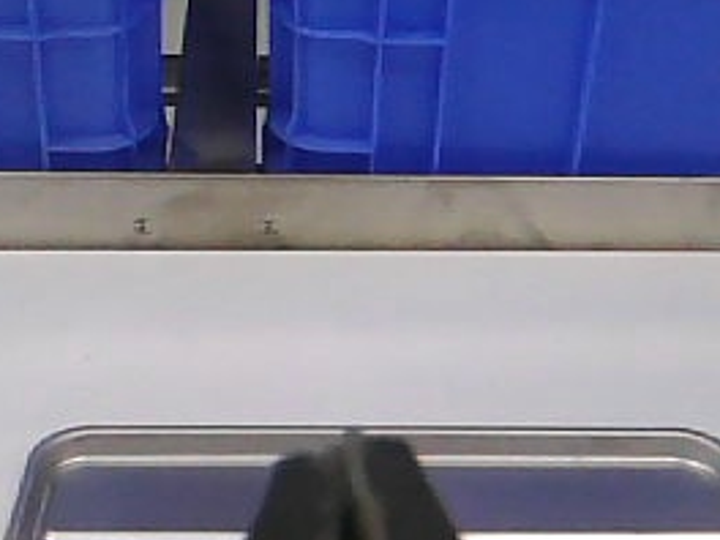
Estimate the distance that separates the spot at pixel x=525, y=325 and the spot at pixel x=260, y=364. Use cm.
I'd say 11.2 centimeters.
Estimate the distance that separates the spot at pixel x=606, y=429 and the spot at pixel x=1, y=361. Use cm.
I'd say 22.9 centimeters.
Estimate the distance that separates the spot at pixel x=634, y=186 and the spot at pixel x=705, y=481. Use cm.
I'd say 18.6 centimeters.
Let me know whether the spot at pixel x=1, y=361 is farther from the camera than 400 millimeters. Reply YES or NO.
YES
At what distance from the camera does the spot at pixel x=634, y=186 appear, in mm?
The depth is 611 millimeters.
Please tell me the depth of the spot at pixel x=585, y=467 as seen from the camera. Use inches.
18.4 inches, roughly.
